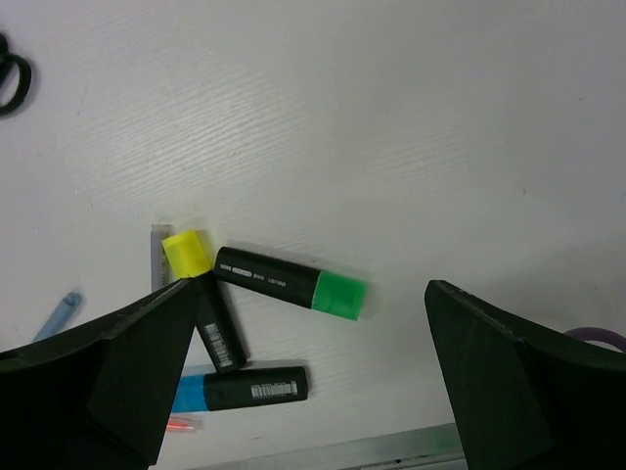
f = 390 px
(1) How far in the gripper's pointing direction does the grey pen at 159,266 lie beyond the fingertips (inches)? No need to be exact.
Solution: 3
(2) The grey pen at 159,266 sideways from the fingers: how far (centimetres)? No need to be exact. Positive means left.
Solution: 11
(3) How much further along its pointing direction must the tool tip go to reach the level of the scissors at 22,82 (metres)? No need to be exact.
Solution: 0.19
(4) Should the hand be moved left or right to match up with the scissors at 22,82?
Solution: left
